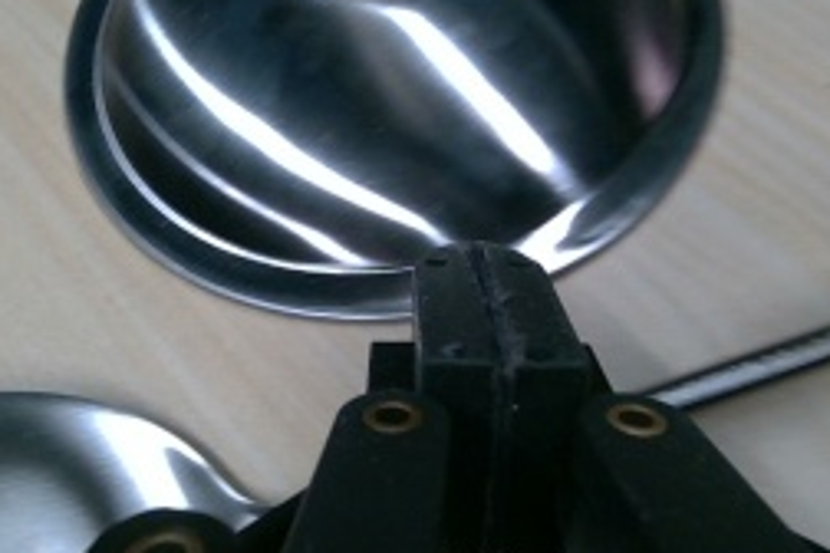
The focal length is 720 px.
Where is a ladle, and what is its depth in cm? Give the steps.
Pixel: (393, 54)
Endpoints: (67, 85), (713, 85)
Apparent size = 713 - 67 = 646 px
True size: about 14.1 cm
Depth = focal length * true size / apparent size = 720 * 14.1 / 646 = 15.7 cm
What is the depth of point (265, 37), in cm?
15.6
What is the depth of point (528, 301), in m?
0.09
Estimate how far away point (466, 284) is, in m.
0.09
